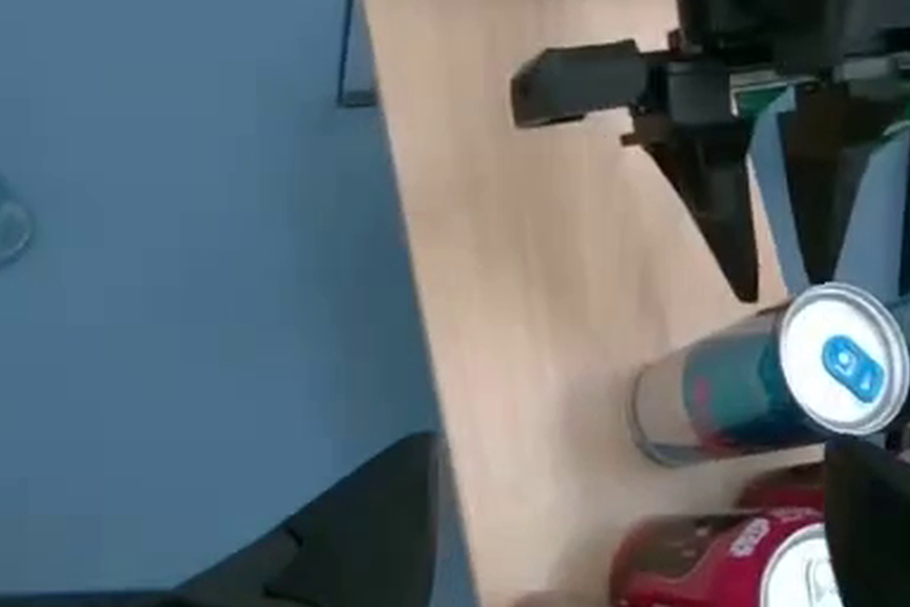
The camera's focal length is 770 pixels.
> Give the two-axis move, ignoring depth, that centers the gripper on the red can @ x=731, y=572. Use inches. Positive means right and down.
[1.7, 4.1]
> Could you estimate how far the silver-and-blue can @ x=792, y=380 is from the fingertips of the gripper (inches)?
6.2
> How far ahead along the tool axis is the red can @ x=731, y=572 from the TCP (inches)?
4.4
